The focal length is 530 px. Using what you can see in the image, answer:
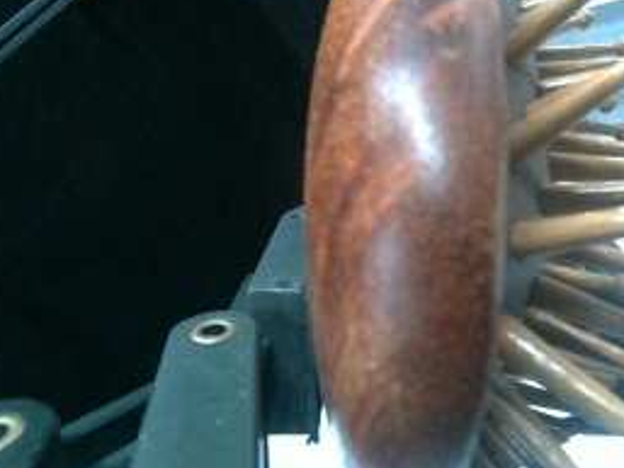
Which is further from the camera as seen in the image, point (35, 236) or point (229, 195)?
point (229, 195)

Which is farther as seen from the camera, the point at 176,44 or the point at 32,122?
the point at 176,44

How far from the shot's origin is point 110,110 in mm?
1137

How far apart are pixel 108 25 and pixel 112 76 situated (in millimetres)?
101

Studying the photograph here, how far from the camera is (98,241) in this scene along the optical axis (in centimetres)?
116.5

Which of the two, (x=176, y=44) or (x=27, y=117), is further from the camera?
(x=176, y=44)

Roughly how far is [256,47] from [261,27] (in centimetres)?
4.7

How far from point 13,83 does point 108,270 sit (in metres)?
0.402

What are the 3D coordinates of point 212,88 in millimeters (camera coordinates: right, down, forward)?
(-225, -337, 1246)

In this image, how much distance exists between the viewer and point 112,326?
120.8cm

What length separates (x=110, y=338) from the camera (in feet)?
3.970

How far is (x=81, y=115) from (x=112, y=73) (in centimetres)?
10.6

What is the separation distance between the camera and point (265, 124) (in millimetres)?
1323

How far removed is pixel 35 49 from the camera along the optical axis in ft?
3.438

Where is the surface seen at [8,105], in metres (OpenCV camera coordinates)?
(-0.554, -0.239, 1.041)

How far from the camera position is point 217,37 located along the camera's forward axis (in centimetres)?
123.7

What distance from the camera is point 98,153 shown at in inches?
44.77

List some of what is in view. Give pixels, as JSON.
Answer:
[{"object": "hairbrush", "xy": [409, 207]}]
